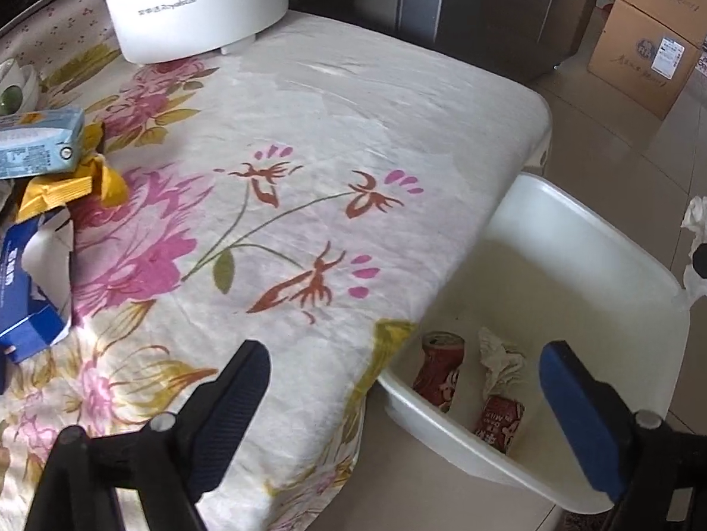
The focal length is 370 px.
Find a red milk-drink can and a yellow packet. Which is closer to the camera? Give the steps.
Red milk-drink can: pixel (434, 384), depth ≈ 41.7 cm
Yellow packet: pixel (110, 193), depth ≈ 17.5 cm
Comparison: 17.5 < 41.7
Closer: yellow packet
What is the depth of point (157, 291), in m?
0.162
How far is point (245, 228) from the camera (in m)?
0.190
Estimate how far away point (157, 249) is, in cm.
17.6
